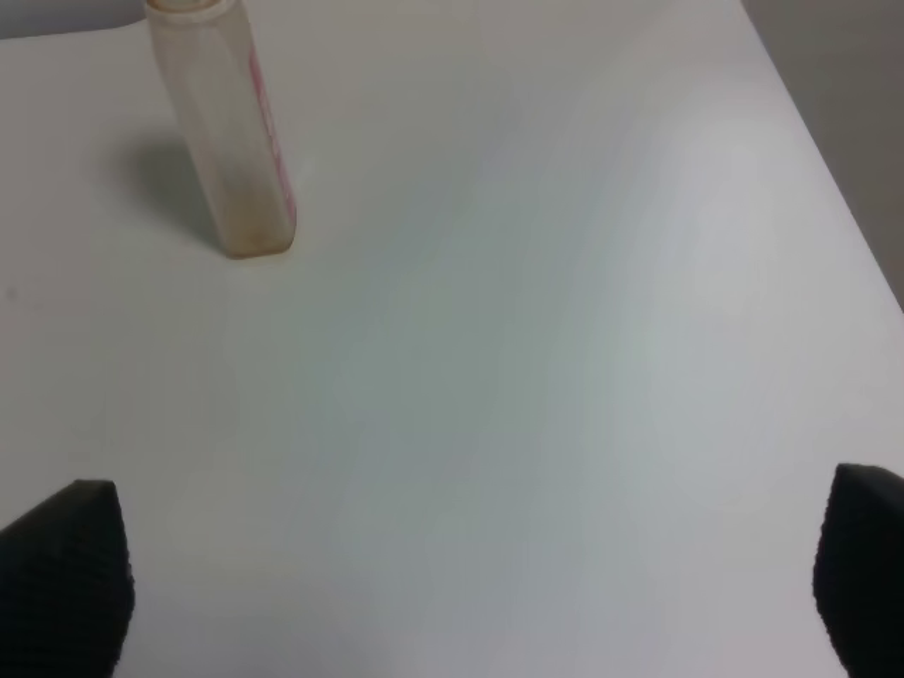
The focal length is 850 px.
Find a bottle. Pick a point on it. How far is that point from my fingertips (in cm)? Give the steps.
Where the fingertips would meet: pixel (482, 562), depth: about 12.0 cm
Bottle: pixel (228, 130), depth: about 39.4 cm
Forward = object depth - fingertip depth = 39.4 - 12.0 = 27.4 cm
Right of the fingertips: about -10.6 cm
Down from the fingertips: about -12.9 cm
Distance = sqrt(forward^2 + right^2 + down^2) = sqrt(27.4^2 + (-10.6)^2 + (-12.9)^2) = 32.1 cm
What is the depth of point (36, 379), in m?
0.418
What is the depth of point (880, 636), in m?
0.107
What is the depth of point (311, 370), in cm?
41.7
